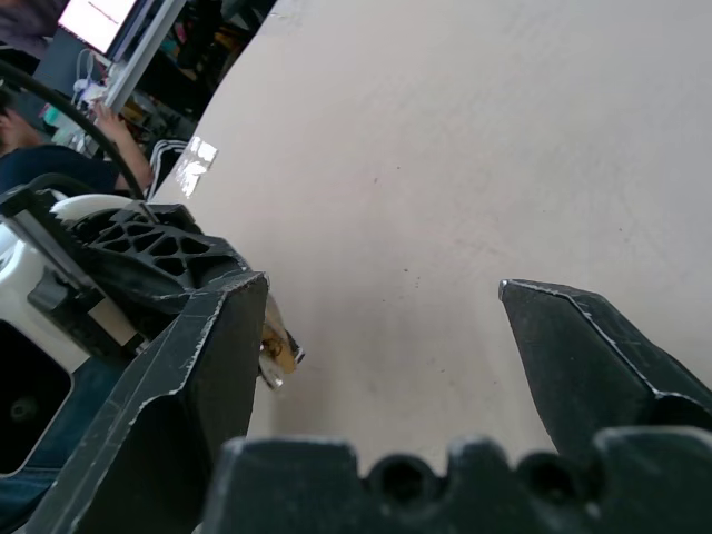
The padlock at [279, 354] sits 5 in from the camera.
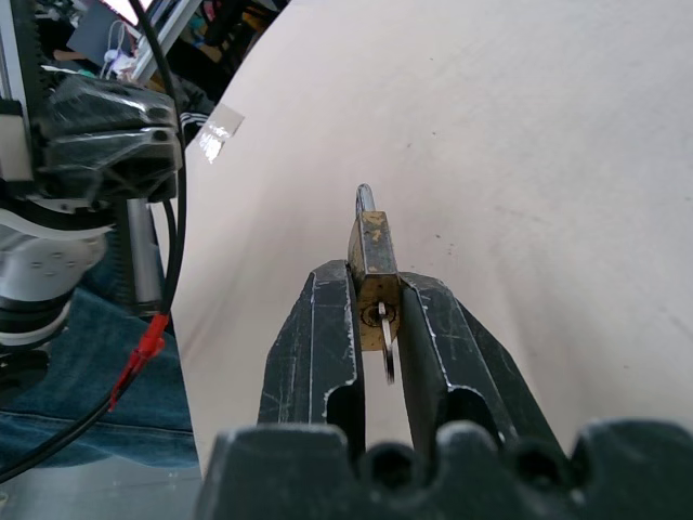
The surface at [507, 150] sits 7 in from the camera.
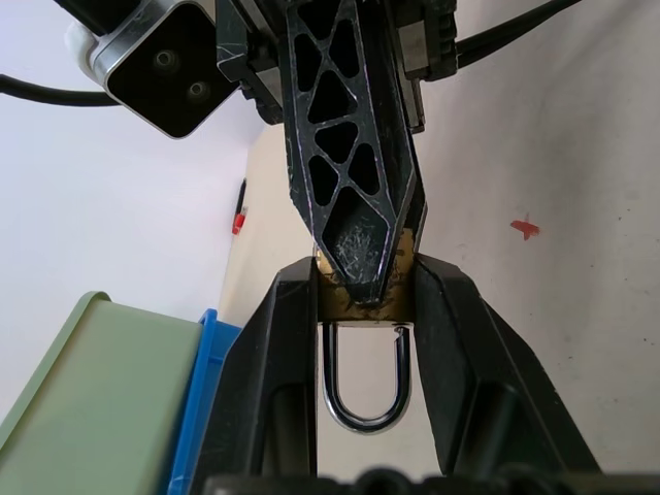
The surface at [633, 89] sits 6 in from the camera.
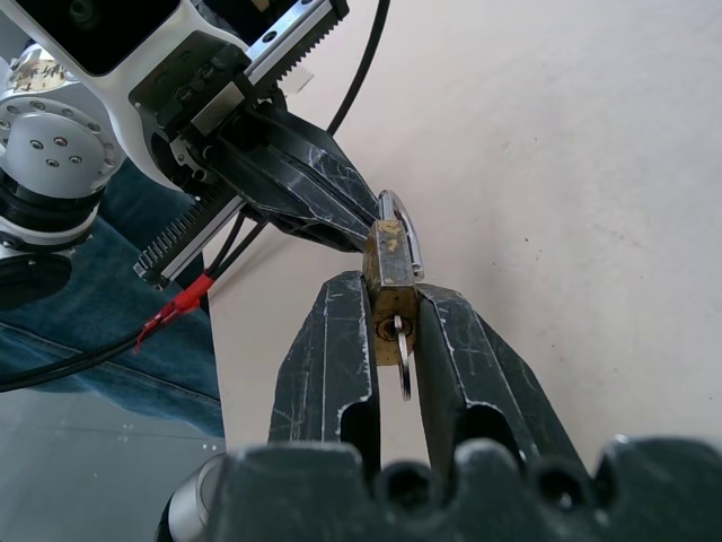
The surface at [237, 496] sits 2 in from the camera.
